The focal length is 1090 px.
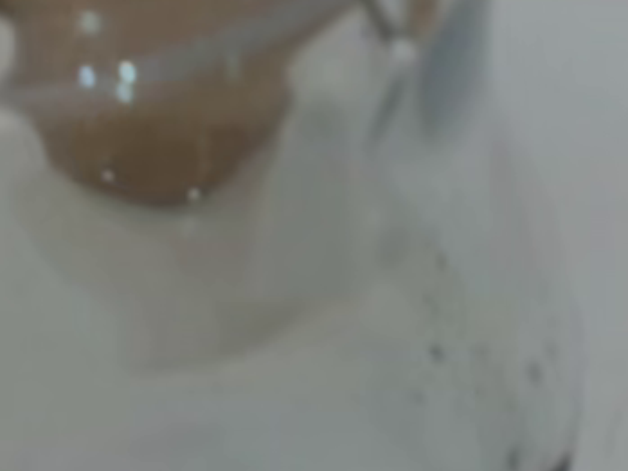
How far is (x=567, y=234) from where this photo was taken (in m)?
0.237

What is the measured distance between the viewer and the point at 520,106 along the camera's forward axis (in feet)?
0.872

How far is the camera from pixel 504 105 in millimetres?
267

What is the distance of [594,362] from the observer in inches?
8.32

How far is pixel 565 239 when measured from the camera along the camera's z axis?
9.28 inches

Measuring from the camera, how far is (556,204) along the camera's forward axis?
0.798 ft
